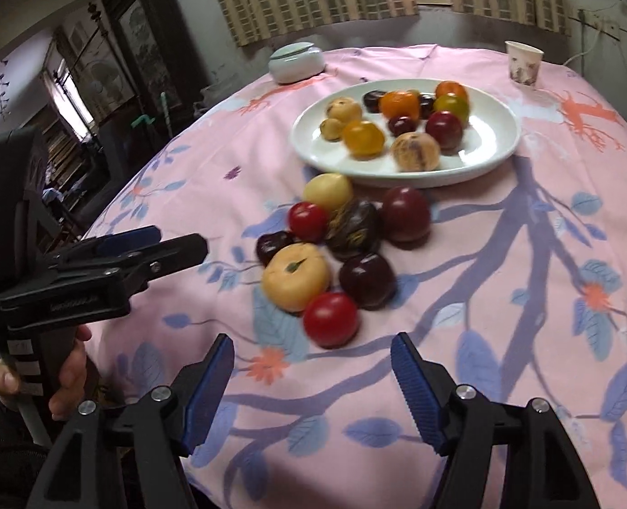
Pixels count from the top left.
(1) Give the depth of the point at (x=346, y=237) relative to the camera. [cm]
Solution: 18.0cm.
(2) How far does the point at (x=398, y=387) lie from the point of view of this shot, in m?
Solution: 0.129m.
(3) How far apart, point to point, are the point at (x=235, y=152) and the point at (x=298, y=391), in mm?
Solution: 344mm.
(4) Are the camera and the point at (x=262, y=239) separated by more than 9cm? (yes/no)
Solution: Yes.
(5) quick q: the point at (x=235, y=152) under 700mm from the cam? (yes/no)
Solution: Yes.
